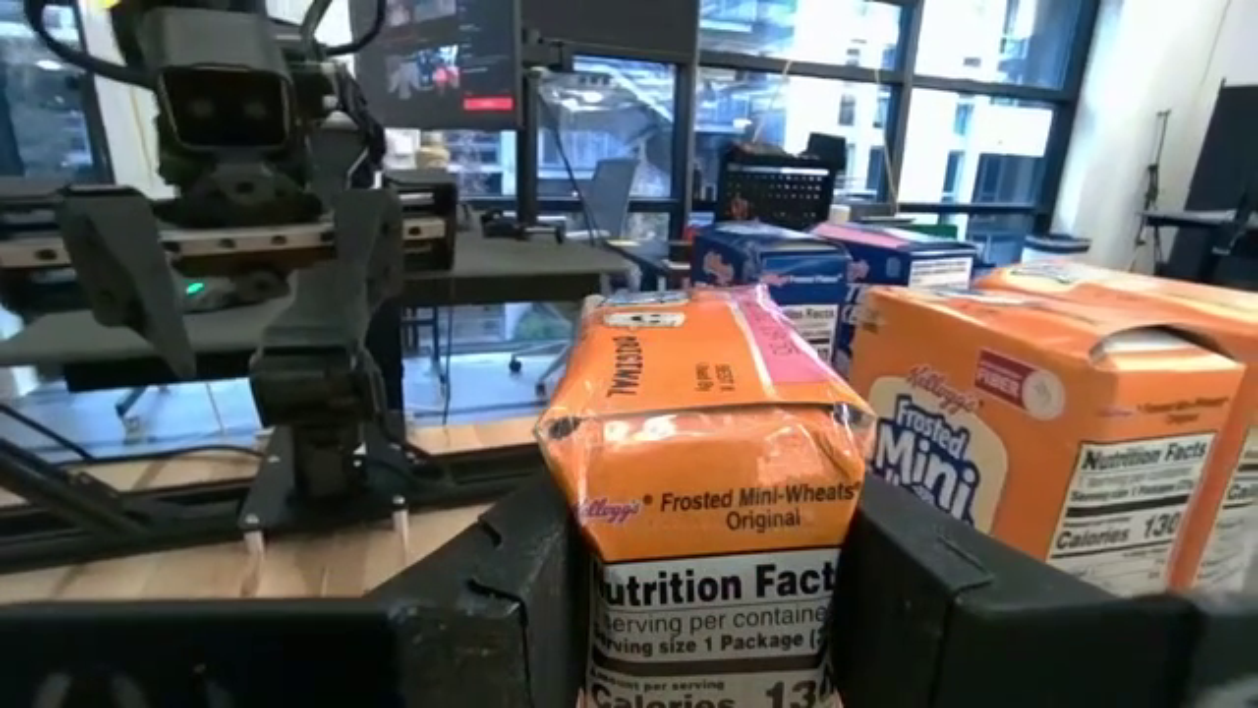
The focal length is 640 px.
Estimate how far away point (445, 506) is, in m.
0.56
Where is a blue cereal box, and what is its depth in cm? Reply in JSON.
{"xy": [749, 252], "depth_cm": 24.5}
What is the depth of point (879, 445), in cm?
17.4
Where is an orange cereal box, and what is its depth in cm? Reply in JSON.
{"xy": [704, 423], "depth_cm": 7.8}
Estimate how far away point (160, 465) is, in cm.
60.8
